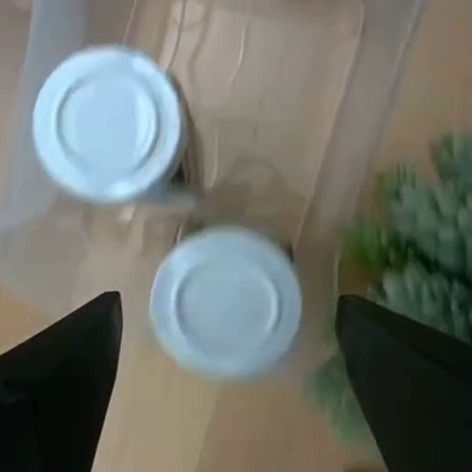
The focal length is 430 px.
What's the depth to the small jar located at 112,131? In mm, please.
124 millimetres
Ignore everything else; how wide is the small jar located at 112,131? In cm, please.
4.6 centimetres
